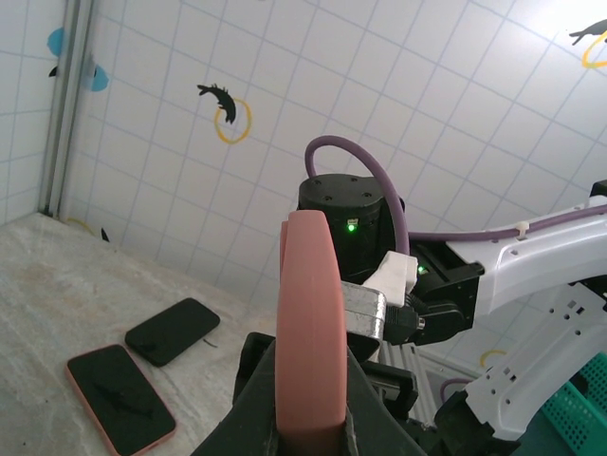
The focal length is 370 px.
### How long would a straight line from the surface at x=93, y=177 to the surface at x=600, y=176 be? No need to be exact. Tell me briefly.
Around 95 centimetres, point to point.

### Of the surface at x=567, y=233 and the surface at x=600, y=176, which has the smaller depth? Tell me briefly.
Looks like the surface at x=567, y=233.

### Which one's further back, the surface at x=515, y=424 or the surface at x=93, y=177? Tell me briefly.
The surface at x=93, y=177, I'd say.

